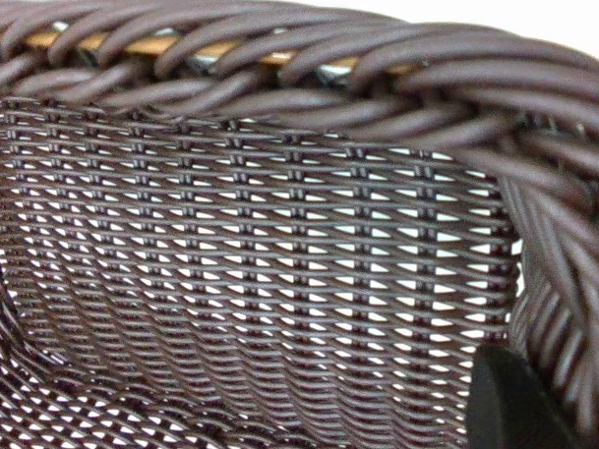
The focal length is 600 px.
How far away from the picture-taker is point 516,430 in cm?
9.1

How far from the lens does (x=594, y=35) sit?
0.283 metres

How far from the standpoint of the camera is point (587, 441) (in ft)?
0.297

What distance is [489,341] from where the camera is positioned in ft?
0.621

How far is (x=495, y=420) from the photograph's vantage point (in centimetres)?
9.5

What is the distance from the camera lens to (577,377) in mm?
104

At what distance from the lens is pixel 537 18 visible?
301mm

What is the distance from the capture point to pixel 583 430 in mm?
92
